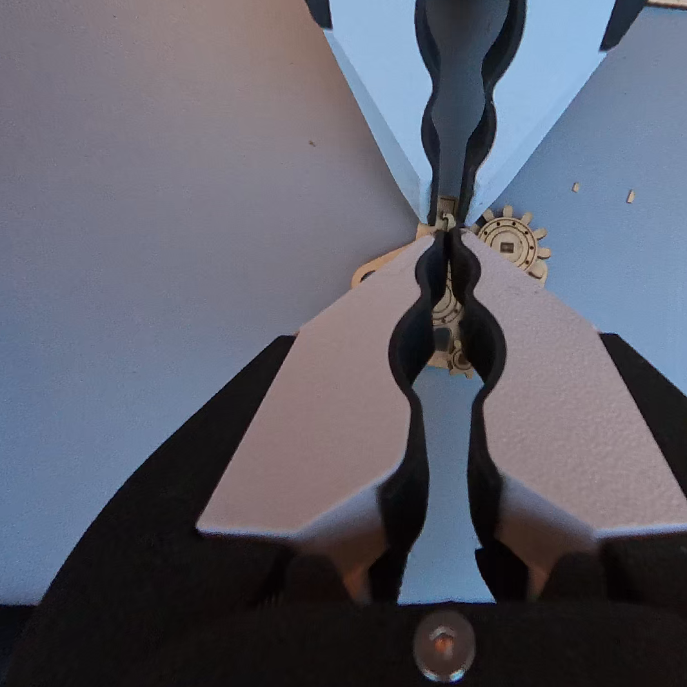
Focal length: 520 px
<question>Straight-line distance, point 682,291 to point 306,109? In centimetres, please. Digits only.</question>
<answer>14.3</answer>
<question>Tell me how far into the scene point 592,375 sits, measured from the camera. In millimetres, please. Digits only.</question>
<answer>81</answer>
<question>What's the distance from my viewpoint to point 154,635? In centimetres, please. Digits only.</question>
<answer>6.4</answer>
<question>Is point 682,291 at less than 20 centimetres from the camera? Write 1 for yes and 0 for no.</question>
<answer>1</answer>
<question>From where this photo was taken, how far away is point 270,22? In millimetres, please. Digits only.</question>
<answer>169</answer>
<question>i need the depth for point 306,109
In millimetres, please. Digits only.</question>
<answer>171</answer>
